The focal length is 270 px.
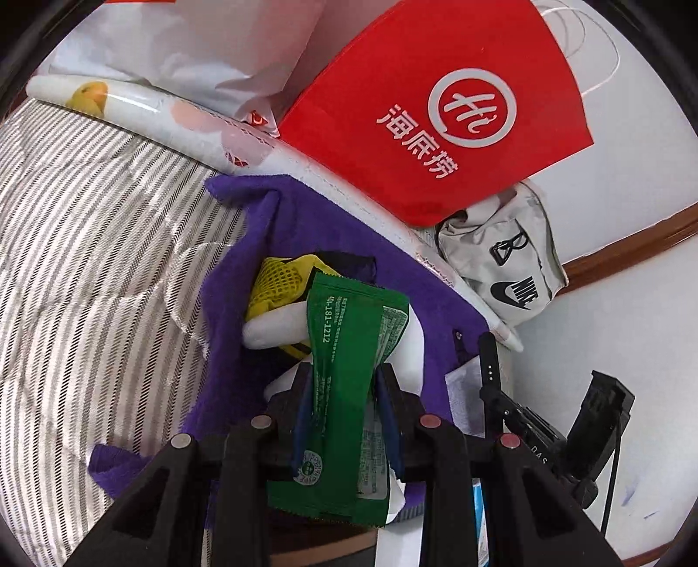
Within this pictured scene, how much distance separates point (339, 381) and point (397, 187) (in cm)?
23.0

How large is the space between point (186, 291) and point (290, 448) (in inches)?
4.53

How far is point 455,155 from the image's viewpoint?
22.1 cm

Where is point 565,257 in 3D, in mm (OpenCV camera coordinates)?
(581, -122, 522)

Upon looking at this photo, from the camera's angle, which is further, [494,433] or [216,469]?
[494,433]

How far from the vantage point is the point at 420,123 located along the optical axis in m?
0.195

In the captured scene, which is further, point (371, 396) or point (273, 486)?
point (371, 396)

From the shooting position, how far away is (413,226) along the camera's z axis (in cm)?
33.1

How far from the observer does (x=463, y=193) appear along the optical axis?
0.268m

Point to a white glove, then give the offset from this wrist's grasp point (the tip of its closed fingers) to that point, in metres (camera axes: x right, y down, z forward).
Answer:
(275, 329), offset (-0.033, -0.022, -0.004)

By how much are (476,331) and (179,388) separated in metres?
0.348

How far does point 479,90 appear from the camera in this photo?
0.495ft

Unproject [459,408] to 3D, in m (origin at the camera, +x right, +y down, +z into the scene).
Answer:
(0.135, 0.124, 0.280)

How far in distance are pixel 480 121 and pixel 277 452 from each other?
27.5 centimetres

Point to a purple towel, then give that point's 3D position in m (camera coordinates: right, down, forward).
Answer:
[314,227], at (-0.022, -0.055, 0.189)

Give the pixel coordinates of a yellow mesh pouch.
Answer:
(279, 284)

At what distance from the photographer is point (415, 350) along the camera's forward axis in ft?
0.463

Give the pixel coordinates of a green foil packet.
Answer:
(349, 349)

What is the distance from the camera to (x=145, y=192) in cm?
12.9

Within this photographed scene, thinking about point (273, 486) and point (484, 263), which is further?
point (484, 263)

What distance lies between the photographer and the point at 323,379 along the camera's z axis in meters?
0.112
